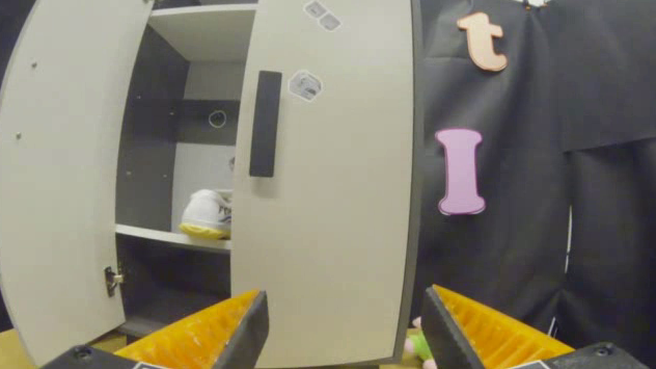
Question: If I'm looking through this camera, how far away is the white shoe seen at 208,213?
1: 463 mm 2: 290 mm
Answer: 1

Question: From the camera's viewpoint, is the spot at 429,75 closer in than the spot at 283,84?
1: No 2: Yes
Answer: 1

Question: How far from the camera would you say the spot at 112,142 is?
1: 122 mm 2: 241 mm 3: 940 mm 4: 476 mm
Answer: 4

Question: How far back from the lens is the spot at 69,189?
1: 806 mm 2: 367 mm 3: 167 mm 4: 76 mm
Answer: 2

Question: Give me the depth of the spot at 530,316.
1: 3176 mm 2: 1807 mm 3: 1028 mm 4: 5581 mm
Answer: 3

Question: So how far away from us is the spot at 356,257 in this picture?
1: 1630 mm 2: 469 mm 3: 874 mm 4: 252 mm
Answer: 2

Question: For this image, determine the depth of the spot at 133,305.
1: 527 mm 2: 269 mm
Answer: 1

